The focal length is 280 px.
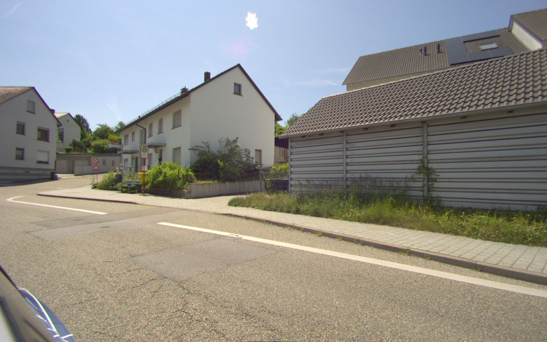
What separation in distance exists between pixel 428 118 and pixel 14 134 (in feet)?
130

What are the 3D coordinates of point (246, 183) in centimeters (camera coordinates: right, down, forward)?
(-159, 92, 1947)

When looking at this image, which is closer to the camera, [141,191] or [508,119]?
[508,119]

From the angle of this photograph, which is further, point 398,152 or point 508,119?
point 398,152

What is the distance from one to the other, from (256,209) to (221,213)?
140 cm

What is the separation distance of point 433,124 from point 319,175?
12.8ft

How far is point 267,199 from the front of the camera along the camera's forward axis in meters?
11.5

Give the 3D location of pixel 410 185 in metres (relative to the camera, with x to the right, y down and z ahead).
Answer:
(4.04, 0.43, 8.10)

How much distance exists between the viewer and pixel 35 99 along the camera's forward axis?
110 ft

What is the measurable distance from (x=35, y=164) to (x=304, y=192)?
1477 inches

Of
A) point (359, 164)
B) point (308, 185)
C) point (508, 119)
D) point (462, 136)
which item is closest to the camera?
point (508, 119)

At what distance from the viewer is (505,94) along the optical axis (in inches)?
266

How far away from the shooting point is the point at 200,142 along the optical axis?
66.3 ft

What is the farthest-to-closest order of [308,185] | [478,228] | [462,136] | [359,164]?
[308,185], [359,164], [462,136], [478,228]

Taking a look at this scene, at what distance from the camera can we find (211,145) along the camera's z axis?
20885 millimetres

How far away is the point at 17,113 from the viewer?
1227 inches

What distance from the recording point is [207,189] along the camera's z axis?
634 inches

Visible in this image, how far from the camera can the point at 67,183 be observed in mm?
31864

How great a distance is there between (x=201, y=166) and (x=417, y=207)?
1421 centimetres

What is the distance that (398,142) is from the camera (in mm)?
8395

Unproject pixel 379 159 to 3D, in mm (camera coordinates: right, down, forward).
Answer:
(3397, -306, 8787)

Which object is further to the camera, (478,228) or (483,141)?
(483,141)

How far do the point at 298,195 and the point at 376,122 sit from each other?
351cm
